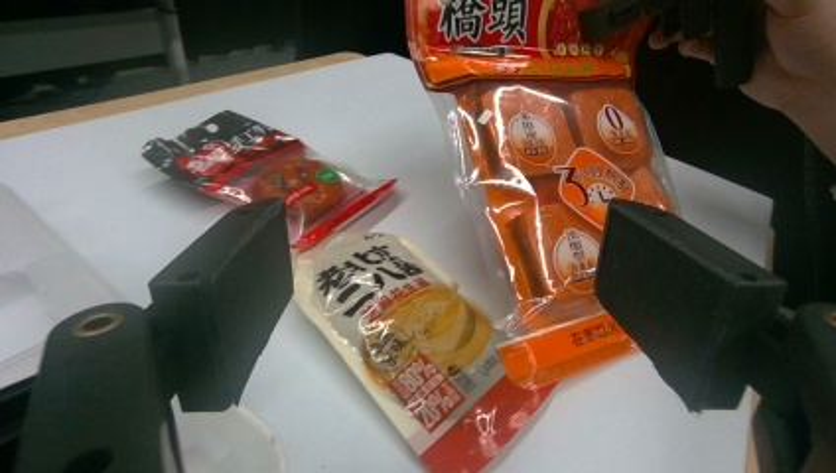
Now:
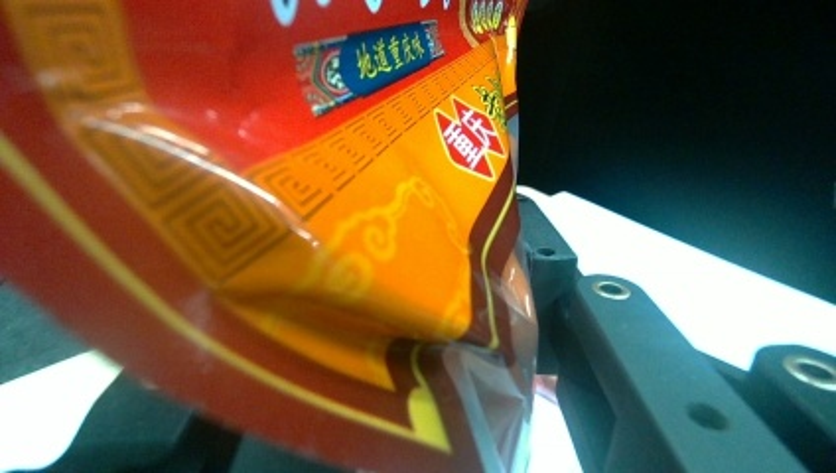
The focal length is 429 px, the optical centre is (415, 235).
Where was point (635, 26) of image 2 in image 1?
out of view
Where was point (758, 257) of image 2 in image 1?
hidden
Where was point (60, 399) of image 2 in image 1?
out of view
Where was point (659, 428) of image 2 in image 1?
out of view
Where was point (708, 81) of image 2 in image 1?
out of view
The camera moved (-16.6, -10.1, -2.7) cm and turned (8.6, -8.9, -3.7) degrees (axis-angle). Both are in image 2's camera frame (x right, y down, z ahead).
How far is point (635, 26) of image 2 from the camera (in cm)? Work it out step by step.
Match in image 1: out of view, so can't triangulate
Depth by eye ≈ 68.7 cm
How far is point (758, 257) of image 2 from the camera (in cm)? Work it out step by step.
Match in image 1: hidden, so can't triangulate
Depth by eye ≈ 63.4 cm
